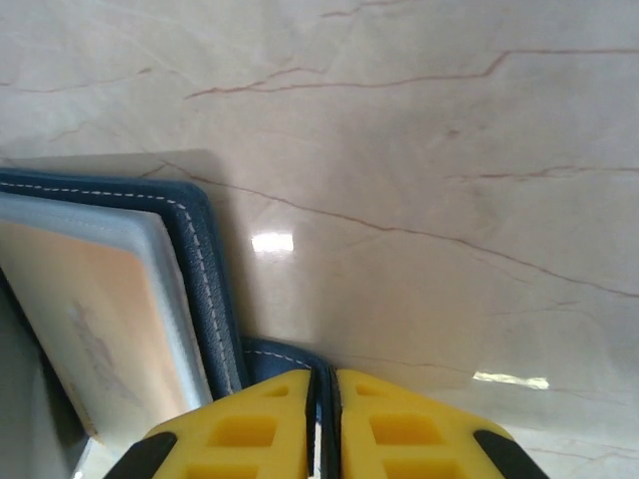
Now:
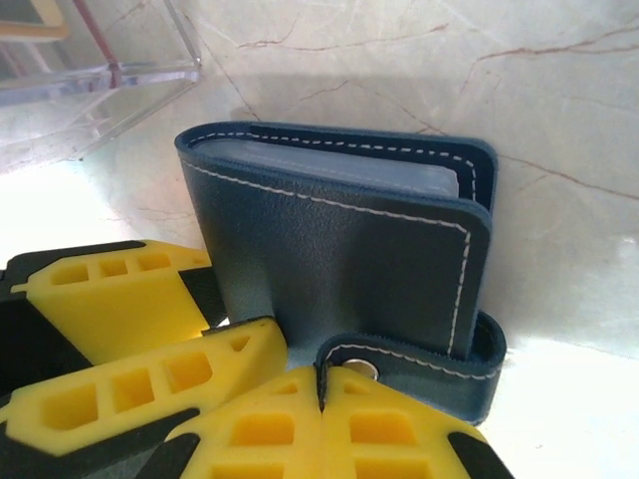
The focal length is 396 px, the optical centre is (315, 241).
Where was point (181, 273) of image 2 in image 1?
out of view
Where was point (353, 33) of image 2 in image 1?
[75, 75]
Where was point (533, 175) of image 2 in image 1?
[260, 201]
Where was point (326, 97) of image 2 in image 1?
[71, 139]
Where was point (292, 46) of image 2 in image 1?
[25, 88]
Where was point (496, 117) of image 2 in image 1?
[216, 151]
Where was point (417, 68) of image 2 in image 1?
[140, 108]
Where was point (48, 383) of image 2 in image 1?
out of view
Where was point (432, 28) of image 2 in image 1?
[140, 70]
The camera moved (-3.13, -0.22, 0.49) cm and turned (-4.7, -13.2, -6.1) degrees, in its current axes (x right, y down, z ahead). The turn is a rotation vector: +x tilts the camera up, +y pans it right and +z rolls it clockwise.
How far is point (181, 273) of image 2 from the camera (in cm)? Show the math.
Match in image 1: out of view, so can't triangulate
Depth ≈ 12.2 cm
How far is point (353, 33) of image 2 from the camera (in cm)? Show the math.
Match in image 1: (75, 75)
Lens distortion: small
Corrected for the turn = (75, 75) rotated by (4.7, 13.2, 6.1) degrees = (198, 35)
Shift in x = 198 - 353 = -155 px
Pixels from centre = 198 - 315 = -117 px
Depth = (focal length * move right - pixels from centre * move ahead) / shift = (396 * (-3.13) - (-117) * 0.49) / (-155) = (-1239.48 - (-57.33)) / (-155) = -1182.15 / (-155) = 7.6 cm
